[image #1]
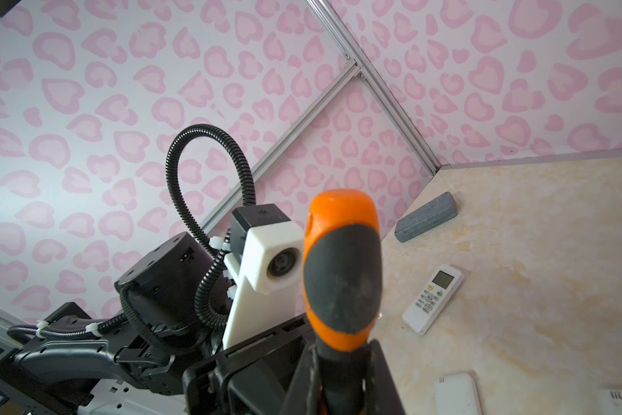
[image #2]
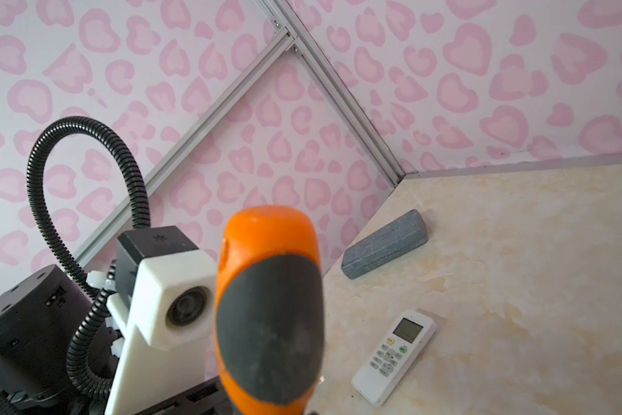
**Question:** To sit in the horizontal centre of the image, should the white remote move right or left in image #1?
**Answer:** left

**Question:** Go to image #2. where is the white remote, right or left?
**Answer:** right

